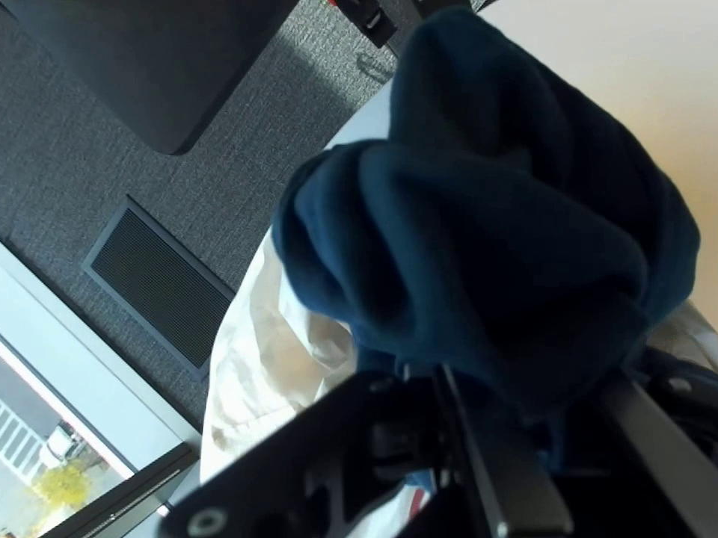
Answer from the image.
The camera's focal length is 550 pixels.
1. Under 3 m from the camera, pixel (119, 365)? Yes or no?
yes
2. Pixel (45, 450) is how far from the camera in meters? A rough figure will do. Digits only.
1.5
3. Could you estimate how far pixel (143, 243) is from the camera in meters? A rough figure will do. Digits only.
1.4
